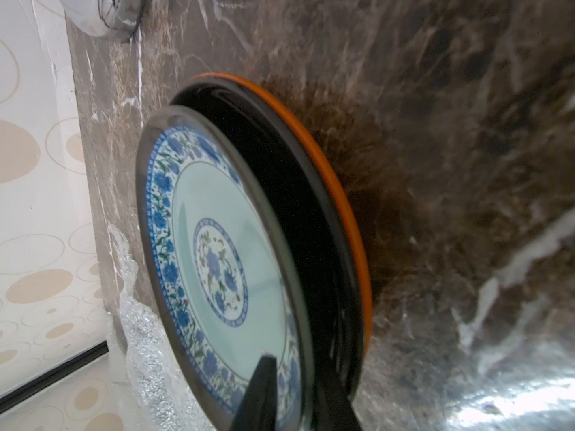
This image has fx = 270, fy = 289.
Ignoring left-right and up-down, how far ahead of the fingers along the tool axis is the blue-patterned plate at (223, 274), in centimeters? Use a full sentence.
Counting only the direction the gripper points, the blue-patterned plate at (223, 274) is ahead of the jaw tips by 4.8 cm.
